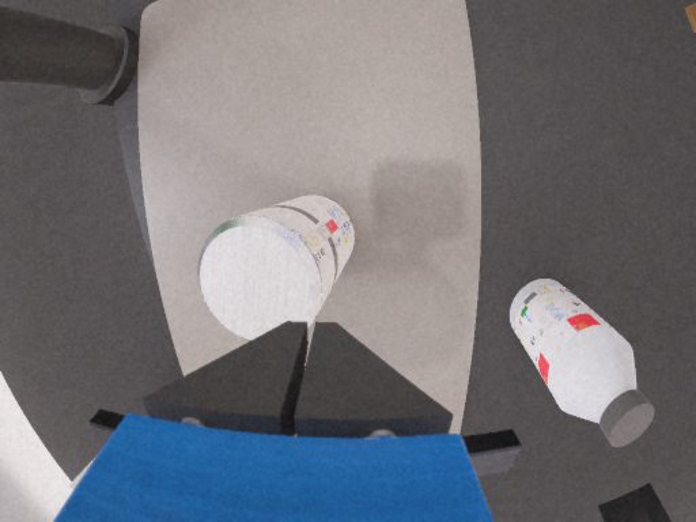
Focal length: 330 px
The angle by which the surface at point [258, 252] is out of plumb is 90 deg.
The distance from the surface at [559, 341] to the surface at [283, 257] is 17.0 cm.
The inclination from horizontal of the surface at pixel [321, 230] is 90 deg.
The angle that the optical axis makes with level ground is 72 deg.
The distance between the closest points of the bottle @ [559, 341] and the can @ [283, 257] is 14.3 cm.
